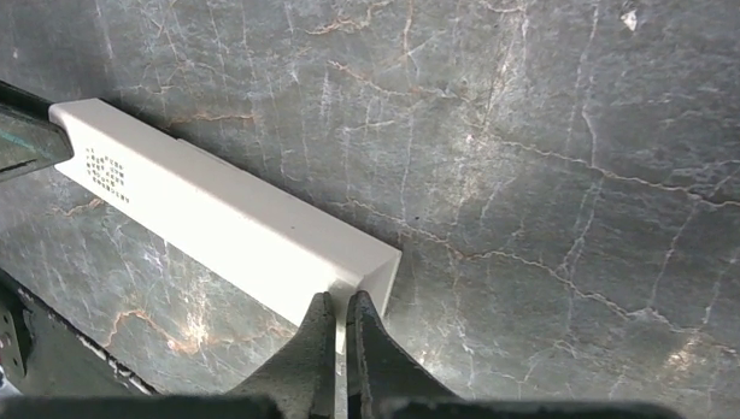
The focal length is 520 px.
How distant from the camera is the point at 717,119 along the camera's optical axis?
10.9cm

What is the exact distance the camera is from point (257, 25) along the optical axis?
6.51 inches

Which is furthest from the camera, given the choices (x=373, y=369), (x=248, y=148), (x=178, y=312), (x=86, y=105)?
(x=178, y=312)

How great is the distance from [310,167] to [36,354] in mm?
310

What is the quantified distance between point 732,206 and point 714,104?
0.071 feet

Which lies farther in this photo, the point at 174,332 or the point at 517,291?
the point at 174,332

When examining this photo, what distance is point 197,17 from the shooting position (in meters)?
0.178

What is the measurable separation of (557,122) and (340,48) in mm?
64

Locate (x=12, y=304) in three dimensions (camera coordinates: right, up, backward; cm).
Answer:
(-24.4, -6.5, -34.0)

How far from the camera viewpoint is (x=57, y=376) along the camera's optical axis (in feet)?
1.131

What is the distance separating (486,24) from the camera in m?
0.128

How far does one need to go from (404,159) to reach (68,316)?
0.270m

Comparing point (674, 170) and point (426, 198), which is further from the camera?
point (426, 198)

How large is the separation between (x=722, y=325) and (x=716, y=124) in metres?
0.045

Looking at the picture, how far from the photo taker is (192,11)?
178 mm

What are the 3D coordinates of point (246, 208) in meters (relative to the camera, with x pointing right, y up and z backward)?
(-0.038, 0.000, -0.160)

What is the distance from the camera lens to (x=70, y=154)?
202 millimetres

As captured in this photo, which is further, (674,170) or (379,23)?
(379,23)

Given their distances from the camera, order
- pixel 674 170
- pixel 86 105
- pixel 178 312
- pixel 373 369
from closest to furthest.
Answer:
1. pixel 373 369
2. pixel 674 170
3. pixel 86 105
4. pixel 178 312

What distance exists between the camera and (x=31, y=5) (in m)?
0.231

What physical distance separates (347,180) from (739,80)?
0.100 meters

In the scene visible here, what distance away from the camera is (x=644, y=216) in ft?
0.397

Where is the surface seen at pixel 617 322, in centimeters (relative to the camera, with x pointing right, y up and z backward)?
(6.2, -2.8, -13.1)
